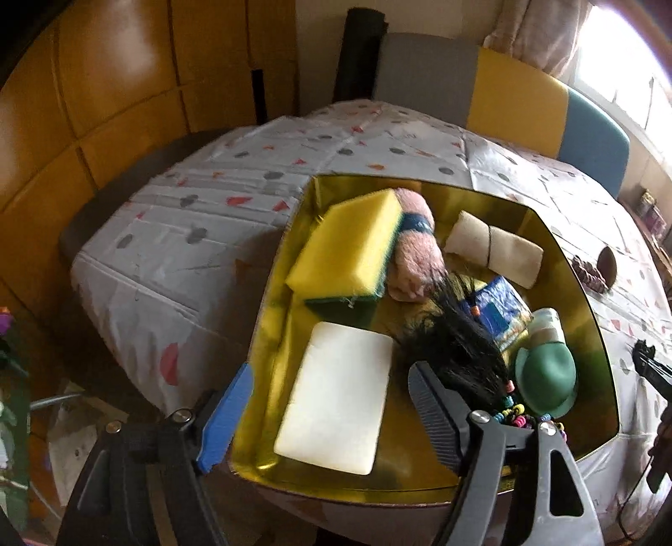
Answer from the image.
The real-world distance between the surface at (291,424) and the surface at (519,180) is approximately 0.608 meters.
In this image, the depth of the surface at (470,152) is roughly 0.443 meters.
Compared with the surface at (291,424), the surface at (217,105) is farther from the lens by 0.575 meters.
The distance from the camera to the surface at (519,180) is 0.413 meters.
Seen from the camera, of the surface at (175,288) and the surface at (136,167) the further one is the surface at (136,167).
